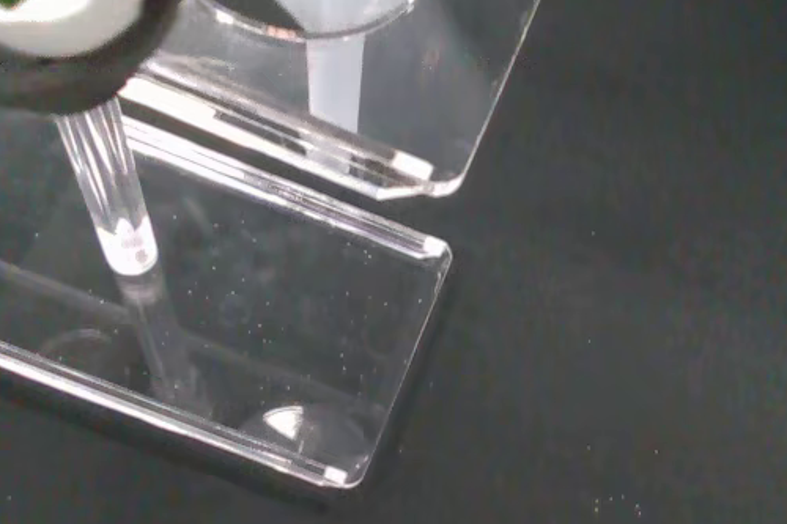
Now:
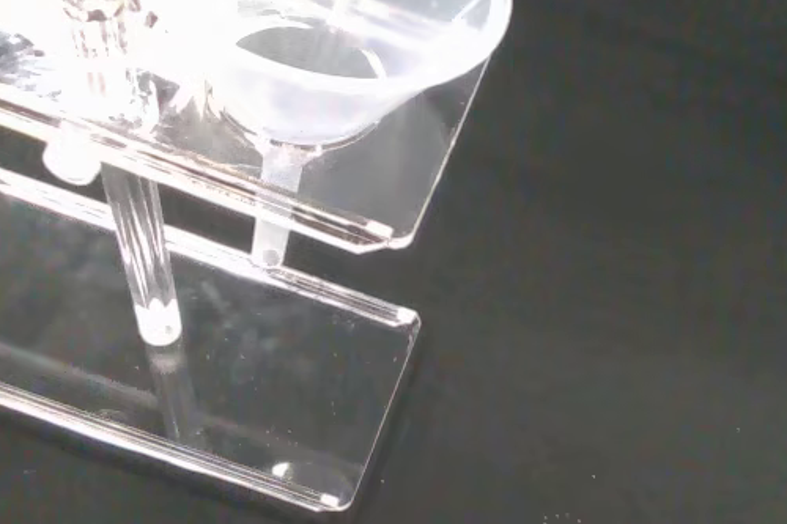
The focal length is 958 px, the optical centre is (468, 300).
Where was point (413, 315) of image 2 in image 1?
[442, 246]
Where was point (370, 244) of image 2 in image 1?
[398, 188]
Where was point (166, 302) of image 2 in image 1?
[136, 223]
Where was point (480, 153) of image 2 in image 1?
[529, 44]
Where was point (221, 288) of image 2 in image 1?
[207, 206]
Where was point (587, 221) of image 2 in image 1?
[657, 133]
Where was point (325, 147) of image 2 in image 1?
[333, 35]
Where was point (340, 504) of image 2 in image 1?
[348, 481]
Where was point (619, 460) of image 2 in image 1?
[687, 432]
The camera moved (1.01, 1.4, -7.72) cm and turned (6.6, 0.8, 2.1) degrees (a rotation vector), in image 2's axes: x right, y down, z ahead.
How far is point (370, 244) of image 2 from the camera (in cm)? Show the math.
In image 1: (398, 188)
Lens distortion: small
With the camera's turn undone = (398, 188) rotated by (-6.6, -0.8, -2.1) degrees = (383, 302)
Shift in y = 302 - 244 = 58 px
Pixels from centre = 302 - 300 = 2 px
Depth = (focal length · move down - pixels from centre · move ahead) / shift = (958 · 1.4 - 2 · (-7.72)) / 58 = (1341.2 - (-15.44)) / 58 = 1356.64 / 58 = 23.4 cm
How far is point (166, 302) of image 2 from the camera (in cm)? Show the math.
In image 1: (136, 223)
Lens distortion: small
With the camera's turn undone = (136, 223) rotated by (-6.6, -0.8, -2.1) degrees = (121, 346)
Shift in x = 121 - 166 = -45 px
Pixels from centre = 121 - 468 = -347 px
Depth = (focal length · move right - pixels from centre · move ahead) / shift = (958 · 1.01 - (-347) · (-7.72)) / (-45) = (967.58 - 2678.84) / (-45) = -1711.26 / (-45) = 38.0 cm
